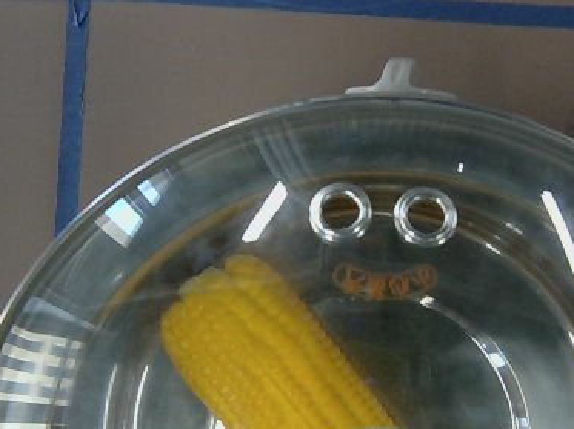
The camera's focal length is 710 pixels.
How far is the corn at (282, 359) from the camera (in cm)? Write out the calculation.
Real span ~ 4.9 cm
Edges: (212, 412), (323, 329)
Apparent span = sqrt((323 - 212)**2 + (412 - 329)**2) = 139 px
Depth = focal length * real span / apparent span = 710 * 4.9 / 139 = 25.0 cm
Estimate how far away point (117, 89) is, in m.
0.330
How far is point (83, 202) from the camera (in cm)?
33.4
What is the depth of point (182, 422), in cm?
27.8
